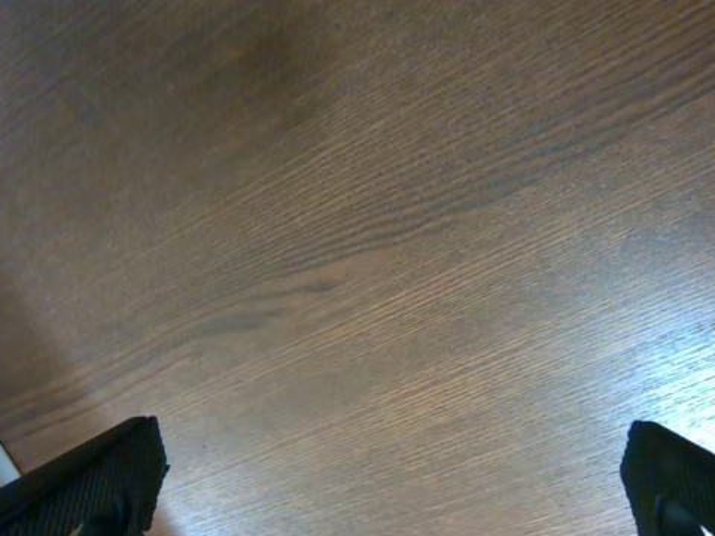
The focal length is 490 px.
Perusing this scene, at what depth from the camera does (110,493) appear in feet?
0.27

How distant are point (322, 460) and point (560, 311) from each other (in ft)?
0.55

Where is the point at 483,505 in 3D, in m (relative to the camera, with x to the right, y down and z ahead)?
(0.074, 0.139, 0.277)

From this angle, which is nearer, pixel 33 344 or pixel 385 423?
pixel 385 423

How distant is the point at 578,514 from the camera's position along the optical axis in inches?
10.41

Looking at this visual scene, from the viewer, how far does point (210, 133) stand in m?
0.28

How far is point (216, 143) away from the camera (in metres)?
0.28

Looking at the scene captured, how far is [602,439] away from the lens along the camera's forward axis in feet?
0.83

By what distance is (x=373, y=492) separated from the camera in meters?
0.29

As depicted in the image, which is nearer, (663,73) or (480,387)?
(663,73)

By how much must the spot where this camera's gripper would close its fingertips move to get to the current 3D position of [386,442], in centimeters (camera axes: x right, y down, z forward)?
(1.1, 6.9, 18.9)

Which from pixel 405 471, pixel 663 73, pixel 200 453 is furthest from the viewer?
pixel 200 453

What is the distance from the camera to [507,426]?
0.870ft

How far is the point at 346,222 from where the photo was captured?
0.27m

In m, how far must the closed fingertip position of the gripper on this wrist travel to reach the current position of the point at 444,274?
0.17

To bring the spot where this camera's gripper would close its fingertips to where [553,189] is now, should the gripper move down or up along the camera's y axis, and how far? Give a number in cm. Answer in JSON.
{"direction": "up", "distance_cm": 7.4}

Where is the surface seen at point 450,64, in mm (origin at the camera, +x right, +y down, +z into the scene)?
(47, -102, 239)

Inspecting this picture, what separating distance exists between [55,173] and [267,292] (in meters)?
0.15

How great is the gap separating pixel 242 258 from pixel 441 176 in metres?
0.12

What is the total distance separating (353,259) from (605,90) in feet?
0.50

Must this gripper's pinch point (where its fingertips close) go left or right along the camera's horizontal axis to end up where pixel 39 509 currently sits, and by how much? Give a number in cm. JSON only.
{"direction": "left", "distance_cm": 4.8}

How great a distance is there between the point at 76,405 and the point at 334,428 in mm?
177

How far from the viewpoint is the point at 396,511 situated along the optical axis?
0.29 metres

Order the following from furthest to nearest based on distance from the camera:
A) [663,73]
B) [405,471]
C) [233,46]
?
[405,471]
[233,46]
[663,73]

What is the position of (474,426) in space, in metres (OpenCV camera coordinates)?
(0.066, 0.090, 0.270)

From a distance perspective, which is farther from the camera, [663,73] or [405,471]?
[405,471]

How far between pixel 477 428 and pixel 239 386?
144 mm
